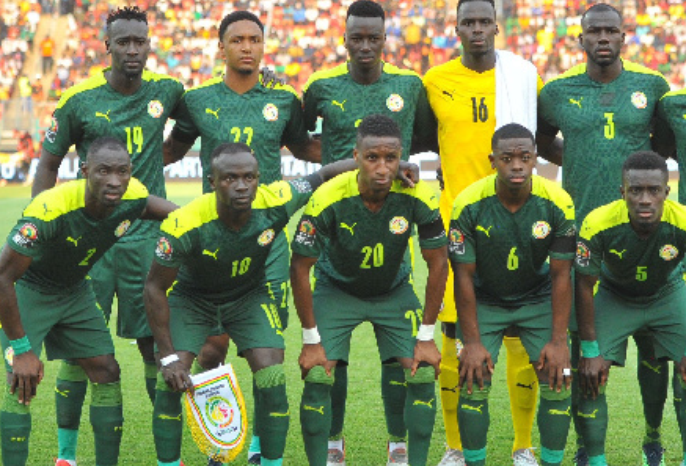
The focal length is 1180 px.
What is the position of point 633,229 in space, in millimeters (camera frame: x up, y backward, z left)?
(17, -6434, -1600)

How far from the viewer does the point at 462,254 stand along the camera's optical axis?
6.51 metres

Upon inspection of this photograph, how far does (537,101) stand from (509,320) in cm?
157

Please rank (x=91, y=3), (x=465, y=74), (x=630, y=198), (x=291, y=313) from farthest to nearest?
(x=91, y=3), (x=291, y=313), (x=465, y=74), (x=630, y=198)

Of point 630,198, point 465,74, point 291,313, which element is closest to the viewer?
point 630,198

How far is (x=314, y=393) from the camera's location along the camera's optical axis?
256 inches

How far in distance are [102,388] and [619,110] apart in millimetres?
3419

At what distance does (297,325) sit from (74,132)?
20.0ft

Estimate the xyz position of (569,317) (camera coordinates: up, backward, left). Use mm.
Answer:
(-477, -6589, -1272)

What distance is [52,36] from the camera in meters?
39.6

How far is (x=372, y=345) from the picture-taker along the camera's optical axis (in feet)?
38.2

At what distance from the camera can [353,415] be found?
8.66m

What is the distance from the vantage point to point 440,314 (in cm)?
748

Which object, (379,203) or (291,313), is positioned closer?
(379,203)

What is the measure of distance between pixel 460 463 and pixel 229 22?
3062 millimetres

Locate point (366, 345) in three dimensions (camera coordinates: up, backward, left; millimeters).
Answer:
(-1119, -11659, -234)

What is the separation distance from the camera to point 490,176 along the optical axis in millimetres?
6737

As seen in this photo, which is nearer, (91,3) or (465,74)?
(465,74)

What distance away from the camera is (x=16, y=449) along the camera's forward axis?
6.28 meters

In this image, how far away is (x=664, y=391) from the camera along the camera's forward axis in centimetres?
704

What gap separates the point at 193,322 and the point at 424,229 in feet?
4.53

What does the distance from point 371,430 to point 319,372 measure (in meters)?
1.81

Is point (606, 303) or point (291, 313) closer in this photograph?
point (606, 303)
